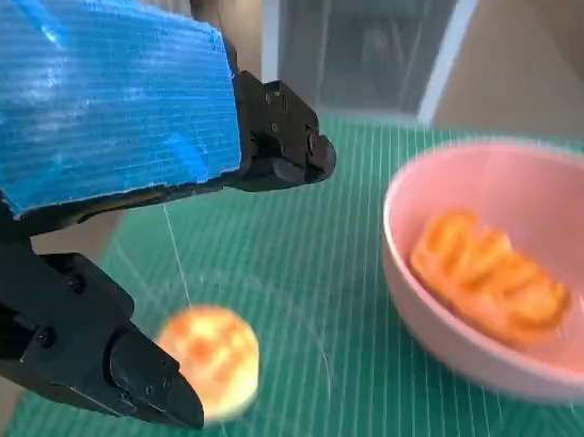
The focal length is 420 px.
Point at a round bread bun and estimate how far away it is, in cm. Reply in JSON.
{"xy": [215, 345], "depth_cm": 27.5}
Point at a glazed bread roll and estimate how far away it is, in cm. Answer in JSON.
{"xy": [467, 260], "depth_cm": 29.2}
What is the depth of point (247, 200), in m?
0.418
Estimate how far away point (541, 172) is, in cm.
30.8
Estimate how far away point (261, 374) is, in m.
0.305
